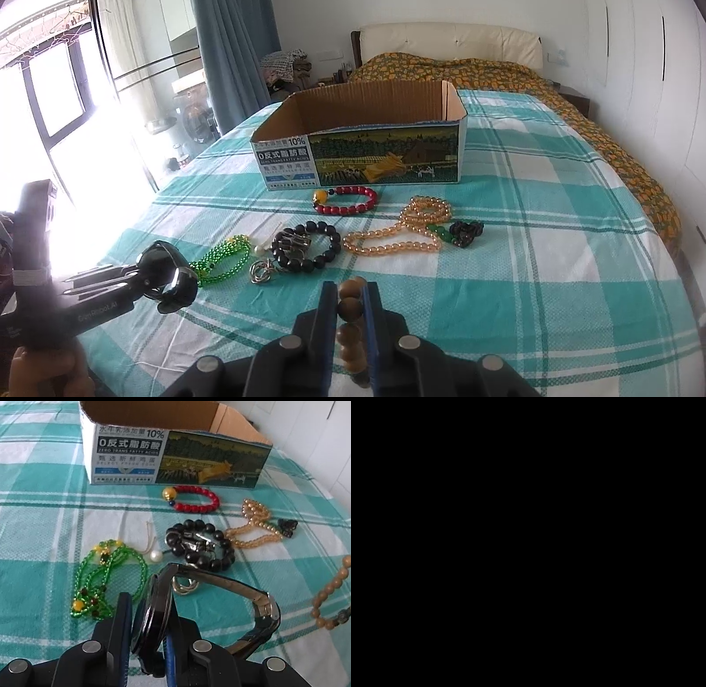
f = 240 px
What's the camera depth reading for the watch near (158, 615)?
The range from the camera to the watch near (158, 615) is 9.0 cm.
depth of pixel (307, 445) relative to the green beads near (107, 576), how much more
Pixel (307, 445) is farther from the camera than the green beads near (107, 576) by 182.1 cm.
I need to know if pixel (234, 649) is closer than 18 cm to the camera. Answer yes or no.
yes
Checking: how far is pixel (146, 417) from my camera right now?
The estimated depth of pixel (146, 417) from the camera is 42.0 cm.
Give me the depth of pixel (271, 428).
The estimated depth of pixel (271, 428) from the camera is 244.7 cm.
Of the two, pixel (7, 655) and pixel (311, 515), which is closest to the camera?
In this photo, of pixel (7, 655) and pixel (311, 515), the one closer to the camera is pixel (7, 655).
What distance is pixel (48, 597) from the camera at?
The depth at pixel (48, 597) is 16.5 cm.
